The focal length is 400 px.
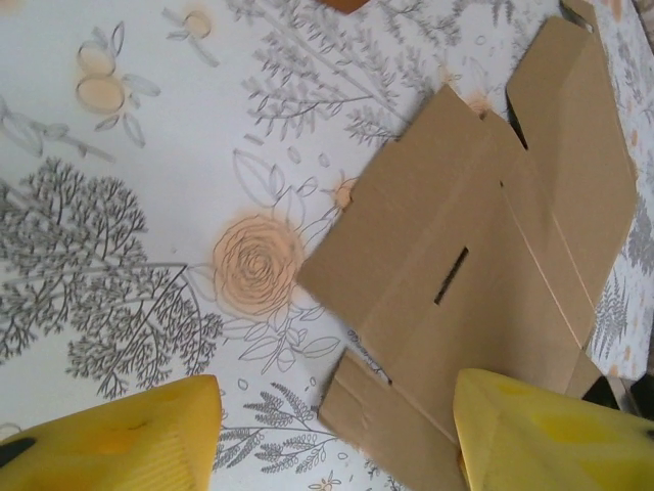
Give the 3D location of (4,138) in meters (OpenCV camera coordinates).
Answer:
(-0.089, -0.029, 0.107)

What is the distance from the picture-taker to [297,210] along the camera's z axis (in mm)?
168

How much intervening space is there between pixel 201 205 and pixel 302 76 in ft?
0.231

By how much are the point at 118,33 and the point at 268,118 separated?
5.6cm

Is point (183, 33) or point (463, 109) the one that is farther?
point (463, 109)

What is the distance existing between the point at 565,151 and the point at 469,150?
0.116 m

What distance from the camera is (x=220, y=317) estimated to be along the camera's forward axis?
148 mm

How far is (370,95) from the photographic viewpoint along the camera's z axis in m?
0.191

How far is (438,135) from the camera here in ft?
0.705

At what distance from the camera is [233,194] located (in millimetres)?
149

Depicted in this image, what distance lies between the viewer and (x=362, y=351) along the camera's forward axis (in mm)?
195

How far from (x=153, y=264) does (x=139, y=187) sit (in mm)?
26

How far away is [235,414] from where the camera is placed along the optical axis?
0.504 feet

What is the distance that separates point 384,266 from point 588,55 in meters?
0.260

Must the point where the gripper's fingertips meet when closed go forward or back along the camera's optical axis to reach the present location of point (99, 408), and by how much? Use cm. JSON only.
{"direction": "back", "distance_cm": 2.0}

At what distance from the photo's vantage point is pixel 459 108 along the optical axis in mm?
223

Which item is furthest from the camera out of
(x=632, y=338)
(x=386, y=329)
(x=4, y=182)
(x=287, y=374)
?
(x=632, y=338)

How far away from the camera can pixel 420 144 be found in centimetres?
20.9

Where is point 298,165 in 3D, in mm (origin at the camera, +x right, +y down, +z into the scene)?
(-13, -34, 167)

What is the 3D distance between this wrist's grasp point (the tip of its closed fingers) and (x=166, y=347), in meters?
0.072

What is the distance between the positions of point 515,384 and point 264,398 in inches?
4.25

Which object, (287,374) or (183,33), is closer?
(183,33)

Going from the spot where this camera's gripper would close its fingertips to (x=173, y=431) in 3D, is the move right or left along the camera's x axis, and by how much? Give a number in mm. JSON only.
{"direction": "left", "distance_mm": 29}

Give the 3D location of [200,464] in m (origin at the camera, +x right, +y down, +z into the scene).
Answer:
(-0.027, 0.046, 0.082)

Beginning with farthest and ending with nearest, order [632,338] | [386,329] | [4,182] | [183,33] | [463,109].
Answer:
[632,338]
[463,109]
[386,329]
[183,33]
[4,182]

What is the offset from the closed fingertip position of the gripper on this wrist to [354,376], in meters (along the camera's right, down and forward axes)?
(0.010, 0.029, 0.098)

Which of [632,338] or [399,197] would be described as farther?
[632,338]
